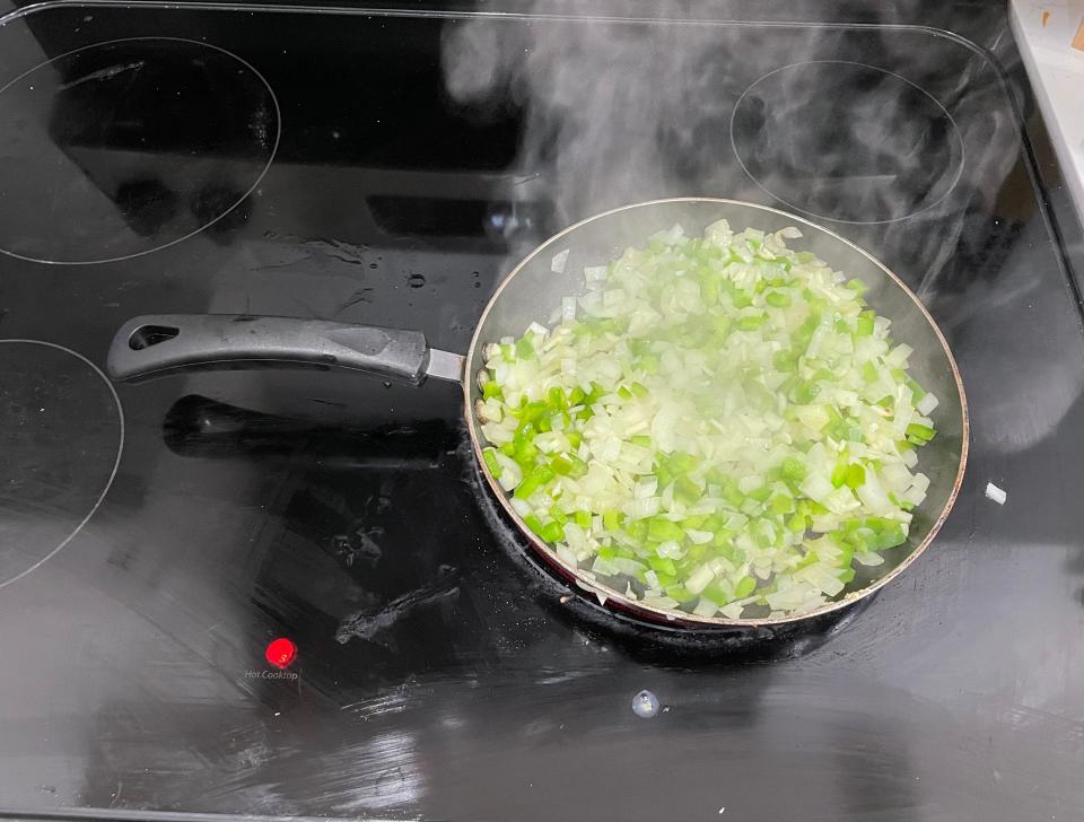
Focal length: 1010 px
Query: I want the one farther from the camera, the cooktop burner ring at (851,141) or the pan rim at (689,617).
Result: the cooktop burner ring
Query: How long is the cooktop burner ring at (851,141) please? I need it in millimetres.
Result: 154 mm
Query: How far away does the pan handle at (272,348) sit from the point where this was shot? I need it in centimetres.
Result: 52.9 cm
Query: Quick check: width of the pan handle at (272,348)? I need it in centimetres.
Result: 2.5 cm
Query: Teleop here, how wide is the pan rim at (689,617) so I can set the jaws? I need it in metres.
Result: 0.240 m
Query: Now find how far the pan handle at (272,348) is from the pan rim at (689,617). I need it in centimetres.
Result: 25.2 cm
